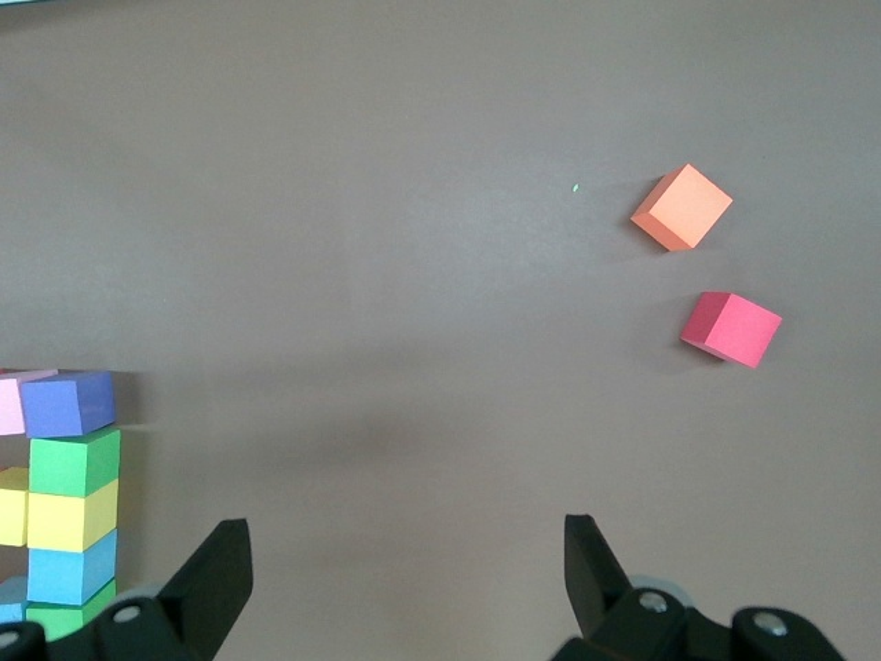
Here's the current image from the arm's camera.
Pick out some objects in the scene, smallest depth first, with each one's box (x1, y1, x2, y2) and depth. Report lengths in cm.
- orange cube: [630, 164, 732, 251], 53.4 cm
- pink cube: [0, 369, 58, 435], 54.2 cm
- pink cube: [680, 292, 782, 369], 54.9 cm
- dark blue cube: [21, 372, 116, 438], 55.0 cm
- green cube: [29, 427, 121, 497], 55.8 cm
- yellow cube: [28, 479, 118, 552], 56.1 cm
- light blue cube: [26, 530, 117, 606], 56.7 cm

